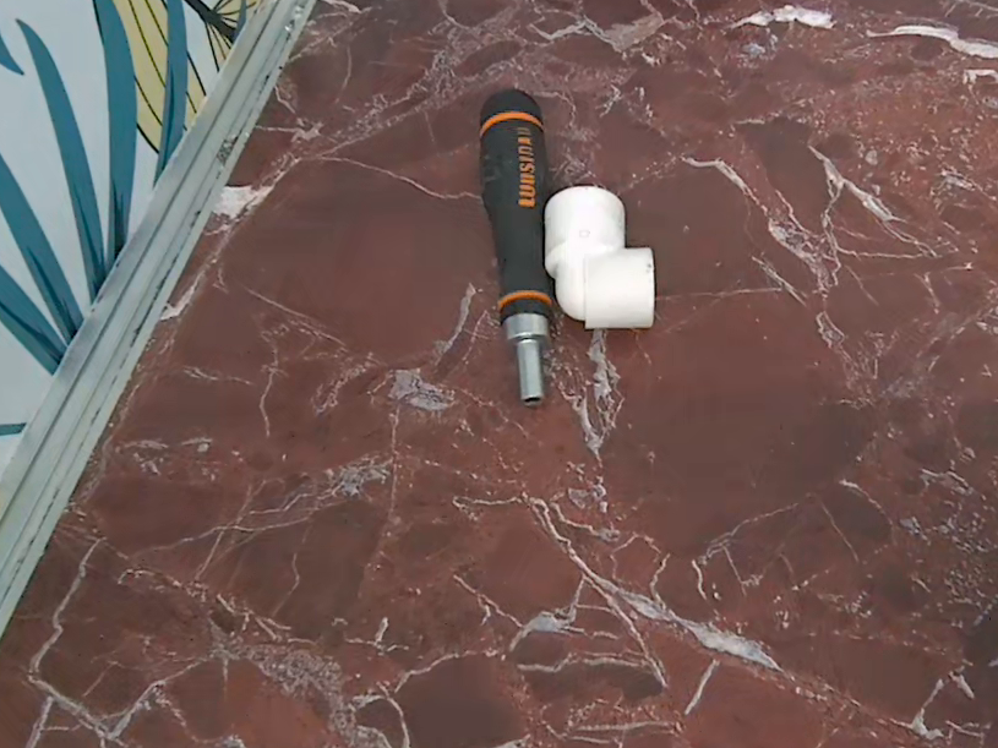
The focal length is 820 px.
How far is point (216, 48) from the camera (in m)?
0.547
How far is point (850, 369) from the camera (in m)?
0.369
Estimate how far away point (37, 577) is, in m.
0.352
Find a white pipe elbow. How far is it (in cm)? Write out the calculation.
Position in the image: (598, 272)
Endpoints: (599, 187), (599, 328)
Span in pixels = 328 - 187 = 141 px
Real span ≈ 6.2 cm
Depth = focal length × real span / span in pixels = 820 × 6.2 / 141 = 36.1 cm
